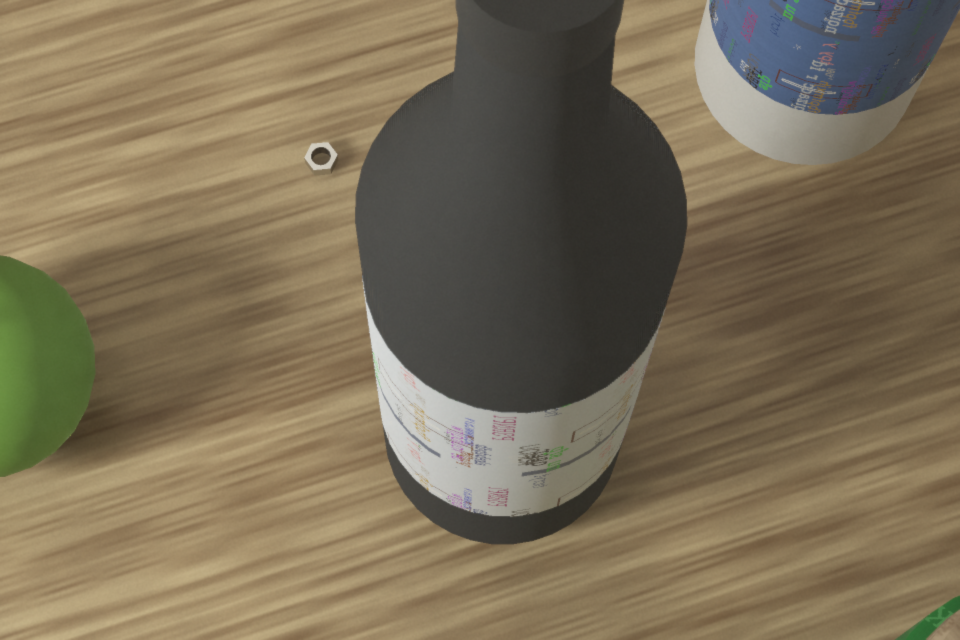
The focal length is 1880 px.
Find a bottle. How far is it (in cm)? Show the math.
Pixel: (516, 269)
Edges: (362, 272), (676, 272)
Apparent span = 676 - 362 = 314 px
Real span ~ 7.1 cm
Depth = focal length * real span / apparent span = 1880 * 7.1 / 314 = 42.5 cm
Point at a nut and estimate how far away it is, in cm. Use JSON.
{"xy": [317, 150], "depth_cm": 63.3}
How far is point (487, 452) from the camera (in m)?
0.488
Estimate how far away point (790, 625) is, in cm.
58.6
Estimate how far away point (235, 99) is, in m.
0.642
